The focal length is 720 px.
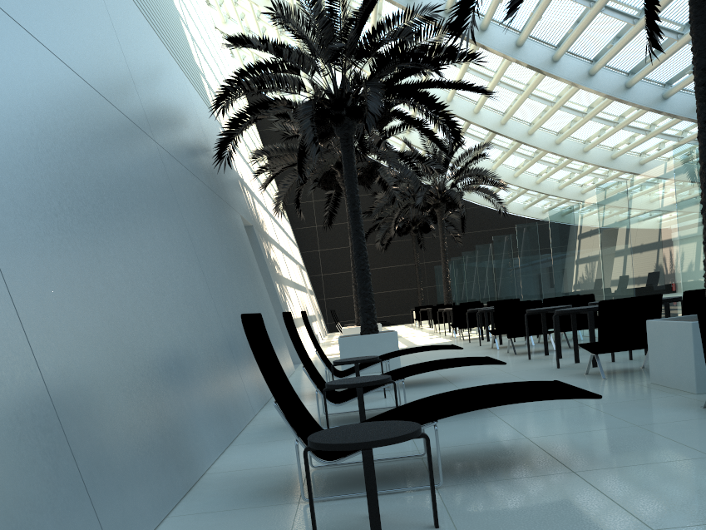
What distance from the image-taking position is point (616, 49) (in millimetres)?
17165

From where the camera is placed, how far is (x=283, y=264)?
21.9 meters

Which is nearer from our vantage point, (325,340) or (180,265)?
(180,265)

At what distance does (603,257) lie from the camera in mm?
12168

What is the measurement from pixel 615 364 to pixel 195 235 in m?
5.58

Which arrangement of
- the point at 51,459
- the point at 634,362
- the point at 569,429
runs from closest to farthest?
1. the point at 51,459
2. the point at 569,429
3. the point at 634,362

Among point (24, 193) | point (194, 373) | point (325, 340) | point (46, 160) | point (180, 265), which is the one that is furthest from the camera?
point (325, 340)

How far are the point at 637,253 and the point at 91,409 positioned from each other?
1022 cm

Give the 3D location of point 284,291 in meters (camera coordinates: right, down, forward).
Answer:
(-1.77, 0.70, 18.90)

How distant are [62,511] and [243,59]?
115 ft

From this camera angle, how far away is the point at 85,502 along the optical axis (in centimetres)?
319

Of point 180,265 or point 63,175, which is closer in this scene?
point 63,175

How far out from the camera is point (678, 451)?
4403 mm

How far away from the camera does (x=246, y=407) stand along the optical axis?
7.92m

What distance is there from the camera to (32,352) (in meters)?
3.29

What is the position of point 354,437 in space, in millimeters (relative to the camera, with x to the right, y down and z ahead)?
(8, 799, 3311)

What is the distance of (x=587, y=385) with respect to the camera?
25.3 feet

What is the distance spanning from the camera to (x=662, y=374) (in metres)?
7.10

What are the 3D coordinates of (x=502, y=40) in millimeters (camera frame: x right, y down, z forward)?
(3653, -5390, 18976)

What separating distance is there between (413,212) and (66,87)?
29514mm

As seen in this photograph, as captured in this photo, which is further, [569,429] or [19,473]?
[569,429]

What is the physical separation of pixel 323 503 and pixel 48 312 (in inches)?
72.0

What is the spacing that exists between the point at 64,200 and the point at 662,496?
382 centimetres
